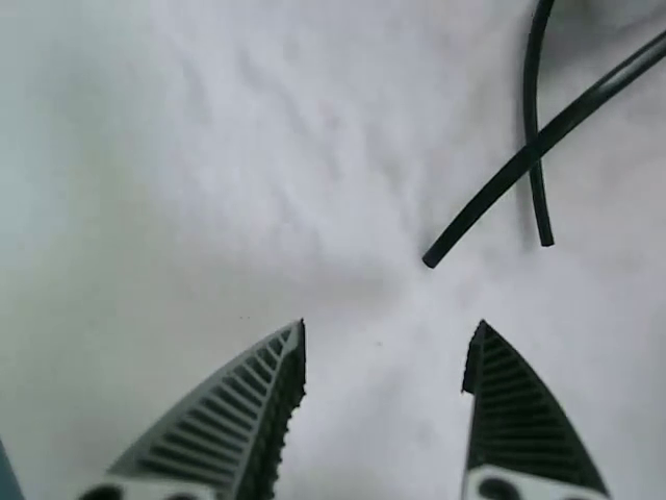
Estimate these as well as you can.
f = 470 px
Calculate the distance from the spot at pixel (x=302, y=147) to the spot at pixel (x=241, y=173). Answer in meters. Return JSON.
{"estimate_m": 0.021}

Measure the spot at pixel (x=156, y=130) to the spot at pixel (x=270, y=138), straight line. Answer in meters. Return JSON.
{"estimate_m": 0.038}

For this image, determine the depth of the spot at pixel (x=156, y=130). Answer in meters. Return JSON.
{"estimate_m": 0.154}

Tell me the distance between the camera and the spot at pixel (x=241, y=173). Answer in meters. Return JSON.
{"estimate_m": 0.151}

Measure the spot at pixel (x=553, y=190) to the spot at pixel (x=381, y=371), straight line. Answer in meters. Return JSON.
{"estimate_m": 0.075}

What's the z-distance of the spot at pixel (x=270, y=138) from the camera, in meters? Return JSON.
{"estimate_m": 0.148}

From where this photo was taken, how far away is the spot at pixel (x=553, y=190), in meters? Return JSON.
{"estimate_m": 0.136}

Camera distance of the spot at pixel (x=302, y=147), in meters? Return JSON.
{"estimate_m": 0.146}

